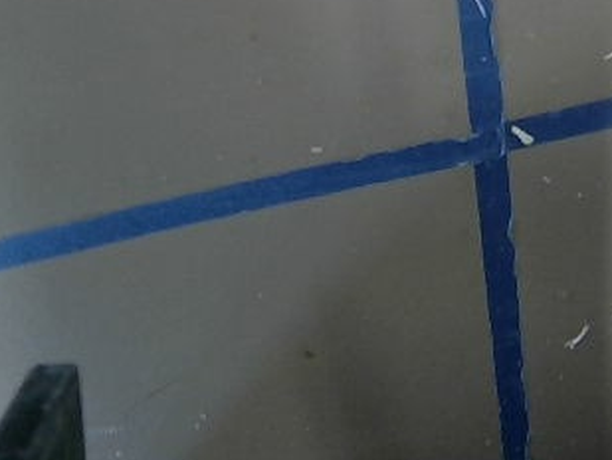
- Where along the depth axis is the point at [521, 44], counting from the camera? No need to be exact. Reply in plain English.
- About 24 cm.
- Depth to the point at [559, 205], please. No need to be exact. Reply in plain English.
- It's roughly 27 cm from the lens.
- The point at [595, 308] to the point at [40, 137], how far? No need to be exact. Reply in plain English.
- They're about 18 cm apart.
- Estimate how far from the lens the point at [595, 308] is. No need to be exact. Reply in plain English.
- About 30 cm.
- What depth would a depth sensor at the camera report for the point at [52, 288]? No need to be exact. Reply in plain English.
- Estimated at 27 cm.
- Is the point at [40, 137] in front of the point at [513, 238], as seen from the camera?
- Yes.
